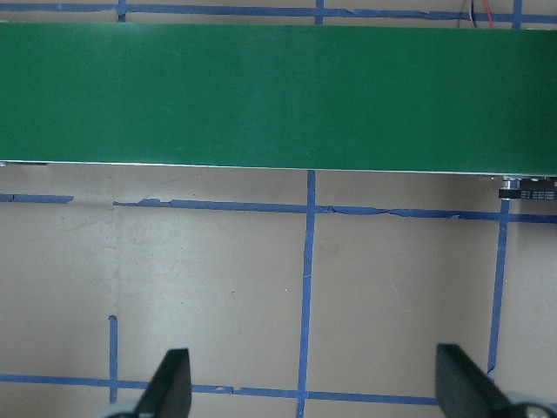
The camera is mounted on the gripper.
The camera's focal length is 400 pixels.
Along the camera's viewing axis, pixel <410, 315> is 509 mm out.
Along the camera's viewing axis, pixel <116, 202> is 512 mm out.
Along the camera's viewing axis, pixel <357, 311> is 511 mm out.
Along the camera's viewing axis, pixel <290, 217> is 506 mm out.
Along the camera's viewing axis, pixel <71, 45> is 429 mm out.
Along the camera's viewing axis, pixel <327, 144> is 425 mm out.
